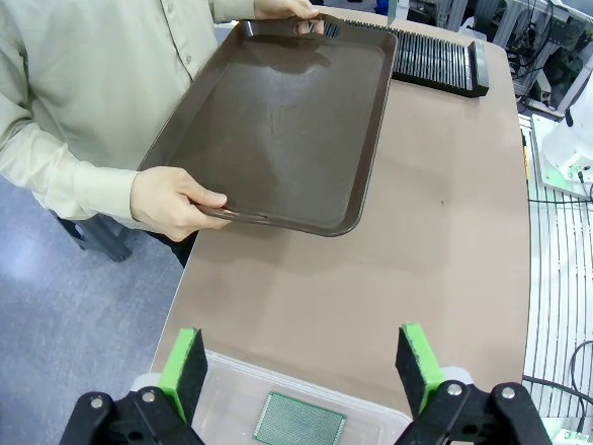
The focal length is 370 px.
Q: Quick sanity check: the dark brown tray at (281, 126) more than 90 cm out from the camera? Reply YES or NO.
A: NO.
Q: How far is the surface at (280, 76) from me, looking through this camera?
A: 55.5 cm.
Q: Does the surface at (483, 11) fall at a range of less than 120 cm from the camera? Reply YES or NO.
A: NO.
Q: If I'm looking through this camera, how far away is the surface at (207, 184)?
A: 47.9 cm.
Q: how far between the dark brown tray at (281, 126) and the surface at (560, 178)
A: 77.2 cm.
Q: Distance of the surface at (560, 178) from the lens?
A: 78.7 cm.
